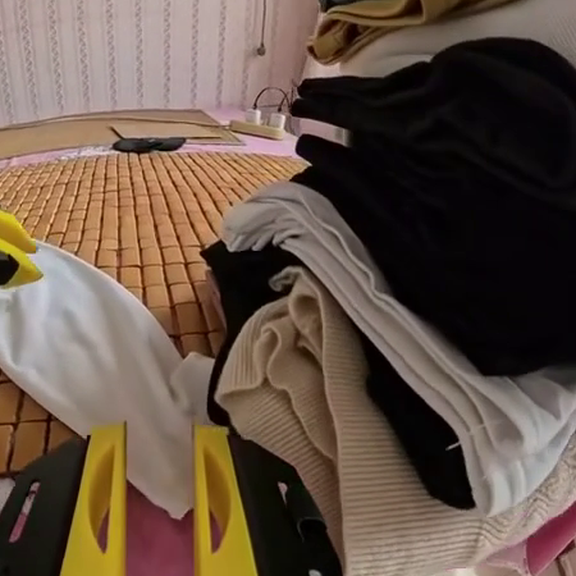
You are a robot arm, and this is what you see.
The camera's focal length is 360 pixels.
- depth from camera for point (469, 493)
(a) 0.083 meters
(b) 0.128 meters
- b
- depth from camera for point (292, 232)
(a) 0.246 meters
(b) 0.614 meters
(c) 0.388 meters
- a
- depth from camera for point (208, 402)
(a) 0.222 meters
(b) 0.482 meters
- a
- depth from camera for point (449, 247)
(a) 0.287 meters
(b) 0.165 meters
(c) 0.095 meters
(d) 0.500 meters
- b
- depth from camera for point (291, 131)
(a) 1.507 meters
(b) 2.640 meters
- a
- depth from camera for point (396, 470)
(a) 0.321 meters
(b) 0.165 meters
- b
